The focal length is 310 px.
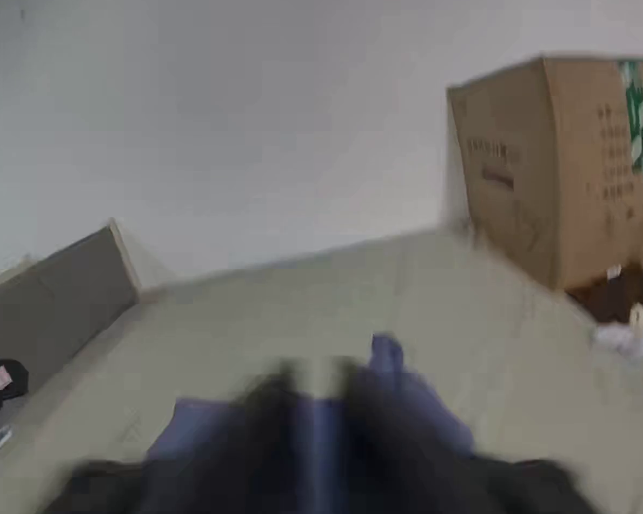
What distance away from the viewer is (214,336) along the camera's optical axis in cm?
87.0

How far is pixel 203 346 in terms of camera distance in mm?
833

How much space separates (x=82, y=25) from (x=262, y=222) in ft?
4.669

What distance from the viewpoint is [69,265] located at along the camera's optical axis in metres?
0.924

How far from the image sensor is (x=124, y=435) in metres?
0.509

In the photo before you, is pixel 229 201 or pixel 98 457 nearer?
pixel 98 457

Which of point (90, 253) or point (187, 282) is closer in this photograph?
point (90, 253)

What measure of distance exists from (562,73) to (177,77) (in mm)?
1271

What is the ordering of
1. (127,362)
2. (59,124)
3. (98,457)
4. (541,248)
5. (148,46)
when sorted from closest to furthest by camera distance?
(98,457), (541,248), (127,362), (148,46), (59,124)

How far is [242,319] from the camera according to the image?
3.072 ft

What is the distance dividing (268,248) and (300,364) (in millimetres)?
656

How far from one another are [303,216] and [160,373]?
744 millimetres

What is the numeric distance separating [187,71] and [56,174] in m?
1.011

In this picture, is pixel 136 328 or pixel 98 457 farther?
pixel 136 328

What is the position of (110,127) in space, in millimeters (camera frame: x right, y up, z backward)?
(-975, 584, -1111)

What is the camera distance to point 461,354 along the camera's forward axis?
540 mm

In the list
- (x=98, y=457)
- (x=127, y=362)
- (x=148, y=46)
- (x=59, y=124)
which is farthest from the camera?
(x=59, y=124)

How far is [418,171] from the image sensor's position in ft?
3.445

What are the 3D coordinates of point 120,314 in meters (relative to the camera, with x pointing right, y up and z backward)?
(-0.873, -0.264, -1.143)

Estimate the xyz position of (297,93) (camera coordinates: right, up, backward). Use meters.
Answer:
(-0.084, 0.584, -0.995)

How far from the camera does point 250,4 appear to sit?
0.871 metres

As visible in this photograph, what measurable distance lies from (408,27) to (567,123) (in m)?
0.722

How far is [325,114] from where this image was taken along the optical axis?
39.93 inches
